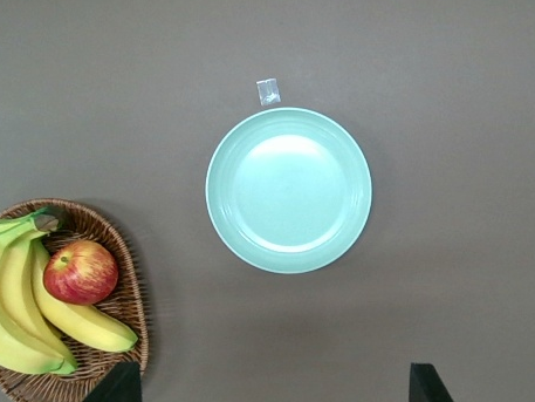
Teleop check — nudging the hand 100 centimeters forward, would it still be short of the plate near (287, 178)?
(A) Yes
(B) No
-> (B)
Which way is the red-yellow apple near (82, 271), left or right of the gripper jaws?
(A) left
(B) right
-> (A)
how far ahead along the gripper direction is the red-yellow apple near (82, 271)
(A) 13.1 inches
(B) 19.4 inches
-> (A)
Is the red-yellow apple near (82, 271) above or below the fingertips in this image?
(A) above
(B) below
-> (A)
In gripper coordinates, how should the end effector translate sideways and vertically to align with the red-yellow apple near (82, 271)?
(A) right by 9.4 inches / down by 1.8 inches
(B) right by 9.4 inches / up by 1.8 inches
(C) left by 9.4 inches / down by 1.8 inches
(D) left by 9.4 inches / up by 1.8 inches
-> (C)
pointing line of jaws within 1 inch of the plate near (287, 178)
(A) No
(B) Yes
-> (A)
